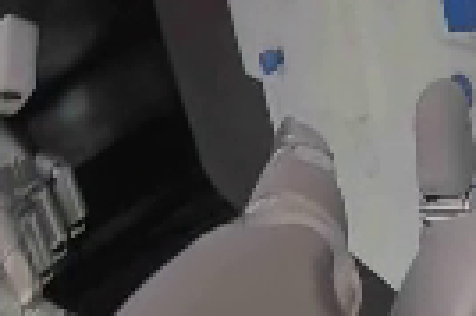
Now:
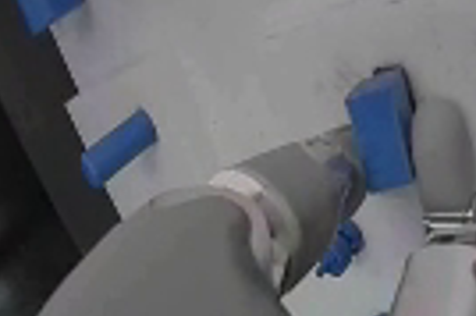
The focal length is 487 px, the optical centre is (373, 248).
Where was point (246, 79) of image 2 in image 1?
out of view
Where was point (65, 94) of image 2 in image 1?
out of view
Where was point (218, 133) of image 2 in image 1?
out of view
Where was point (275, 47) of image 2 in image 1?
out of view
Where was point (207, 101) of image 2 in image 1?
out of view
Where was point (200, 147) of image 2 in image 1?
out of view
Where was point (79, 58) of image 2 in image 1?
out of view
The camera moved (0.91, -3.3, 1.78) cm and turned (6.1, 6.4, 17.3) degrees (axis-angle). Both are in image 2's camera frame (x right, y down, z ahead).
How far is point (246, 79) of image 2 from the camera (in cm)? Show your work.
In image 1: out of view, so can't triangulate
Depth by eye ~ 17.5 cm
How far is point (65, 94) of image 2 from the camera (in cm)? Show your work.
In image 1: out of view, so can't triangulate
Depth by eye ~ 30.1 cm
